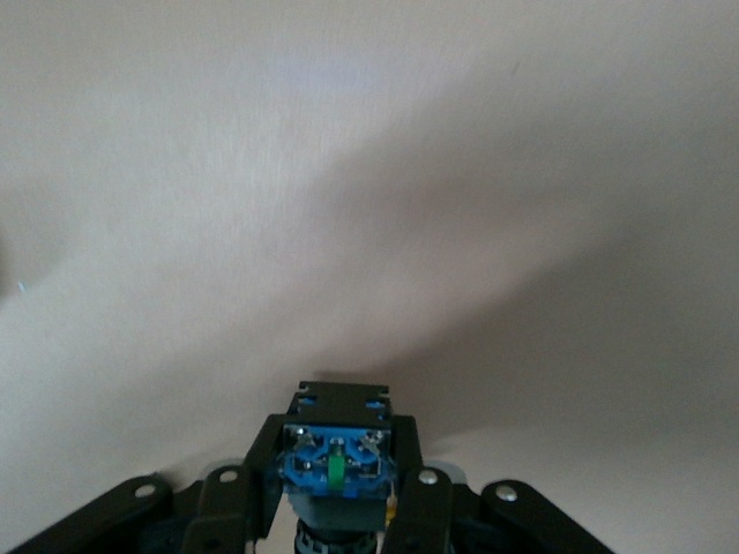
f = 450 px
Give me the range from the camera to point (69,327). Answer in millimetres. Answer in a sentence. In this image, the depth of point (69,327) is roughly 174 millimetres.
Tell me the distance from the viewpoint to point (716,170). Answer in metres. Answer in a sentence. From the lens, point (716,170) is about 0.145 metres away.
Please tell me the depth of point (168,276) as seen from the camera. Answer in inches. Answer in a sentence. In this image, the depth of point (168,276) is roughly 6.6 inches.
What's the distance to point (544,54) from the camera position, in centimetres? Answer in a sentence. Point (544,54) lies at roughly 14.1 centimetres from the camera.
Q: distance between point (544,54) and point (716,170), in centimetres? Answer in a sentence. Between point (544,54) and point (716,170), the distance is 6.8 centimetres.
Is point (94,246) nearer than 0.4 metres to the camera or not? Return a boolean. True
